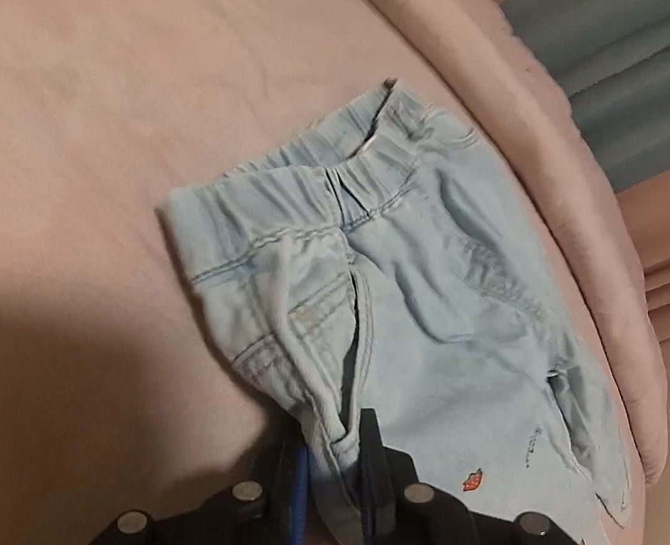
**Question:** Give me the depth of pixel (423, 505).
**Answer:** 6.3 cm

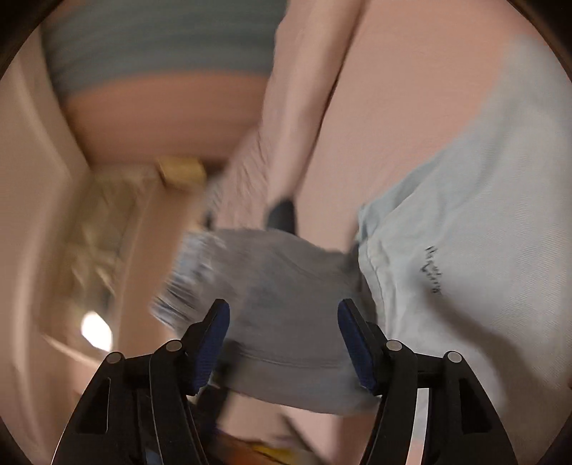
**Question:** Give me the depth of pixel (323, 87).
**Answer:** 33.1 cm

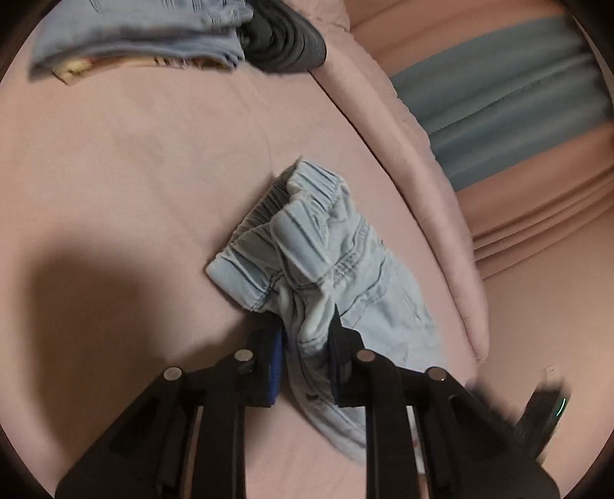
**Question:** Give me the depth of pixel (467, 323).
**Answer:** 63.0 cm

